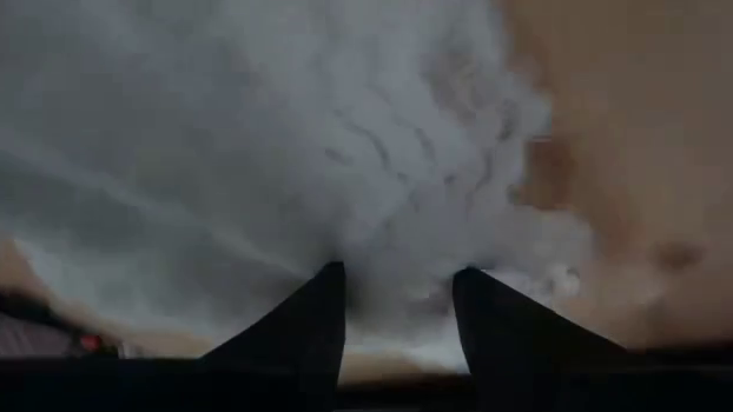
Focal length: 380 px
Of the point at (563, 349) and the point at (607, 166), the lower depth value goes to the point at (563, 349).
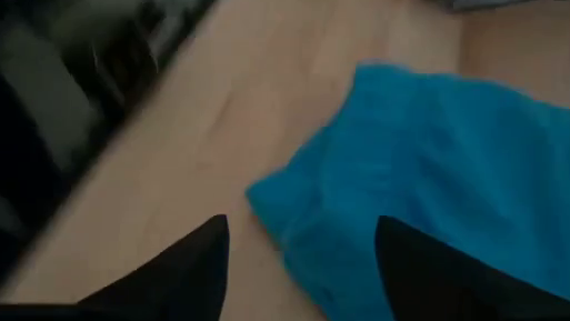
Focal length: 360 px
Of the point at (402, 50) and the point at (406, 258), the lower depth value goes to the point at (406, 258).
